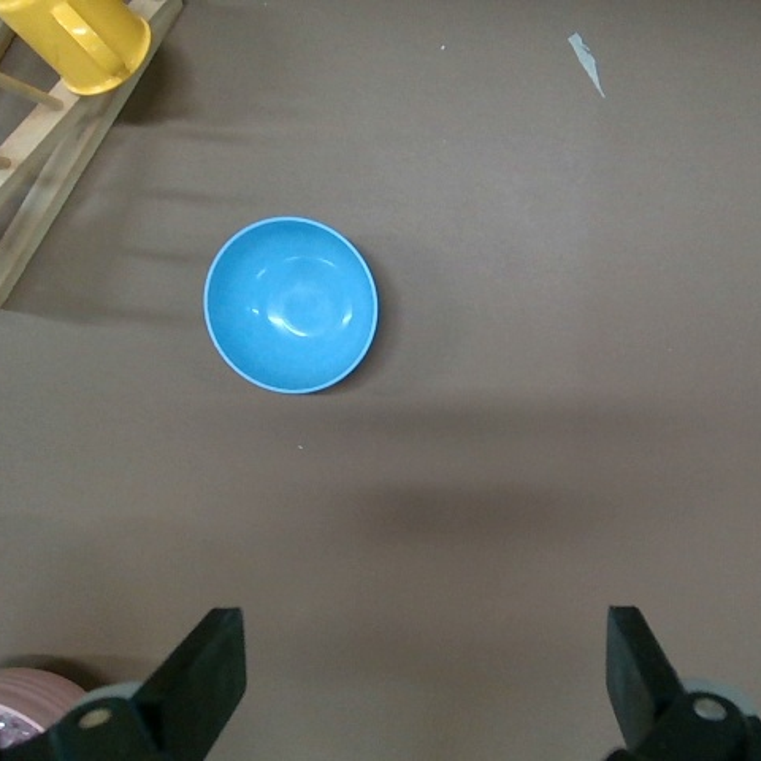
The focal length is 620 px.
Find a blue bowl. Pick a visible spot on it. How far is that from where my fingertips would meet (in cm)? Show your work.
Where the fingertips would meet: pixel (428, 619), depth ~ 16.4 cm
Blue bowl: pixel (290, 292), depth ~ 50.8 cm
Ahead = object depth - fingertip depth = 50.8 - 16.4 = 34.4 cm
Right of the fingertips ~ -13.5 cm
Down from the fingertips ~ -14.1 cm
Straight-line distance = sqrt(ahead**2 + right**2 + down**2) = sqrt(34.4**2 + (-13.5)**2 + (-14.1)**2) = 39.6 cm
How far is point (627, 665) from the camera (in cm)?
12.8
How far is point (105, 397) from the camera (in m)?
0.537
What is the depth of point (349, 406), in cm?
53.3
